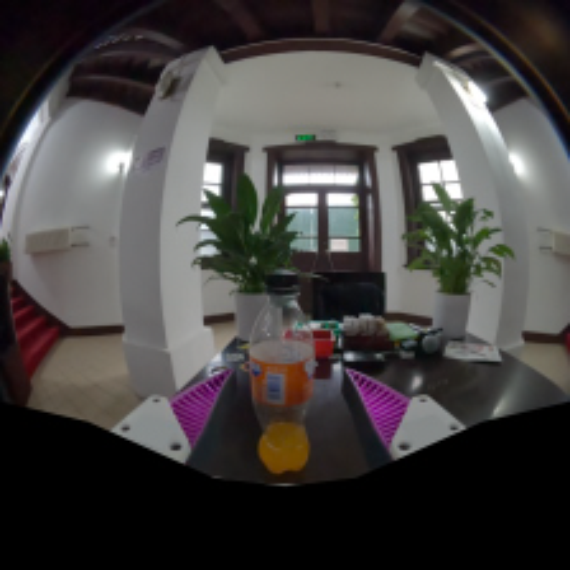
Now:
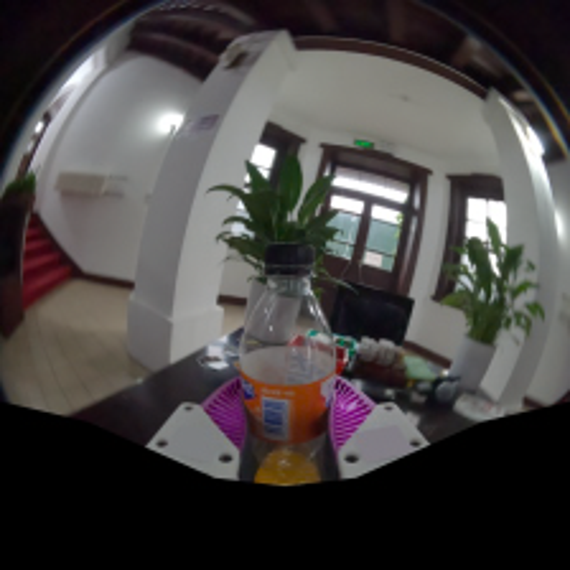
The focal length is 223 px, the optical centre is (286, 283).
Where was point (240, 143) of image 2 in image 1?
[190, 169]
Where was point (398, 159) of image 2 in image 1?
[341, 144]
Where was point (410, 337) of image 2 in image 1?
[391, 308]
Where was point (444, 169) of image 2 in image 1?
[388, 142]
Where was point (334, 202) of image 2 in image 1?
[289, 201]
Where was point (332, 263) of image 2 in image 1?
[300, 259]
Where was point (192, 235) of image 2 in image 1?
[166, 266]
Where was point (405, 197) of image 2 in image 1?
[356, 178]
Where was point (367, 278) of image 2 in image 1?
[338, 264]
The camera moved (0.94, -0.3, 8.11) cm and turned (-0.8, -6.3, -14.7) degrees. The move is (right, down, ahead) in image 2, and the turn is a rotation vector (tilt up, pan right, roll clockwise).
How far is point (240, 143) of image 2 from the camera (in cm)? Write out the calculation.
In image 1: (190, 169)
Lens distortion: too large to triangulate
Depth: about 126.6 cm
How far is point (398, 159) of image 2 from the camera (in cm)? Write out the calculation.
In image 1: (341, 144)
Lens distortion: too large to triangulate
Depth: about 288.7 cm
